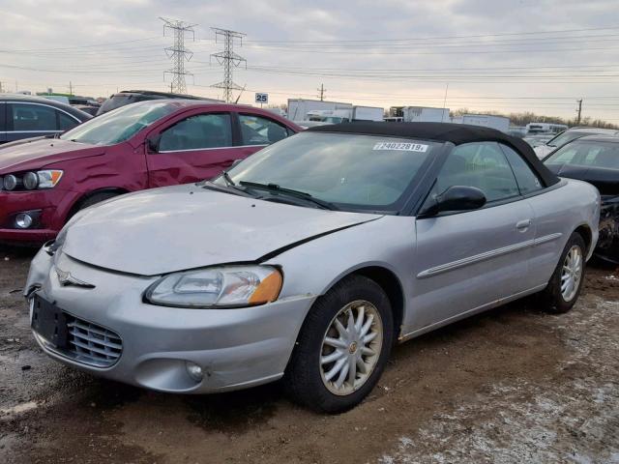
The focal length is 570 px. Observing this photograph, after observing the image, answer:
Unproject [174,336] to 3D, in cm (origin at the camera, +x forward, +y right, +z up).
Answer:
(239, -57, -44)

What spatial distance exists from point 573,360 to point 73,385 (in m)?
3.13

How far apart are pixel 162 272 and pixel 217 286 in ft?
0.85

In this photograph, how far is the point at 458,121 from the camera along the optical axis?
135ft

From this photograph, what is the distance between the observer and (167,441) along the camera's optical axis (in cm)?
259

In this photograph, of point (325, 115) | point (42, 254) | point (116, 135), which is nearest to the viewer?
point (42, 254)

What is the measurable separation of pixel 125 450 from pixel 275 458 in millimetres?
655

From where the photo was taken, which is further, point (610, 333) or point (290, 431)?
point (610, 333)

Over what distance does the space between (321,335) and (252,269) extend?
18.6 inches

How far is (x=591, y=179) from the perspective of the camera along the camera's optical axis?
19.7 ft

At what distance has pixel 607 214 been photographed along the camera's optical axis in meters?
5.96

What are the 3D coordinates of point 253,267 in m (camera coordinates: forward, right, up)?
(2.56, -0.25, -0.16)

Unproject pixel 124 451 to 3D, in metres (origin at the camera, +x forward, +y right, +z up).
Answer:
(2.48, -0.81, -0.96)

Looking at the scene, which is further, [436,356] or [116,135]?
[116,135]

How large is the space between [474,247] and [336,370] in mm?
1278

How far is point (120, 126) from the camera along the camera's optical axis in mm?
5863

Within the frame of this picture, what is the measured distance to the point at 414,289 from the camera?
3.19m

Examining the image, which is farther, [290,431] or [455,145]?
[455,145]

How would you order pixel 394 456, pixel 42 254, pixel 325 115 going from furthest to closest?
pixel 325 115, pixel 42 254, pixel 394 456

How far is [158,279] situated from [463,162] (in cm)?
219

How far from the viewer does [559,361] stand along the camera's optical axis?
3801 mm

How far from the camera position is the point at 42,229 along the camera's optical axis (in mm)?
5031

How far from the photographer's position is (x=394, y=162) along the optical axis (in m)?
3.55
